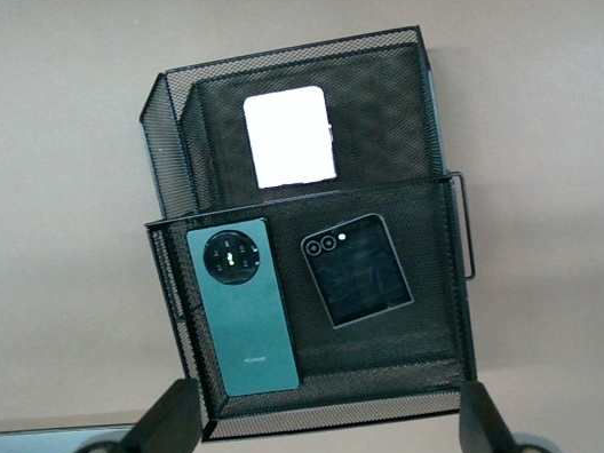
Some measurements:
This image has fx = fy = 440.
Input: Would the jaws have to travel up or down in the wrist-cam image to be aimed directly at the pale lilac-white phone @ (292,134)? Tell me briefly.
Output: Up from the camera's view.
Input: Tell me the distance from the camera to the long dark green phone @ (243,306). Roughly is fine. Tell me briefly.
Output: Around 375 millimetres.
Input: In 3D, how far are the fingertips from the small black phone @ (356,269)? Roughly is fine. Tell me briefly.
Output: That's about 203 millimetres.
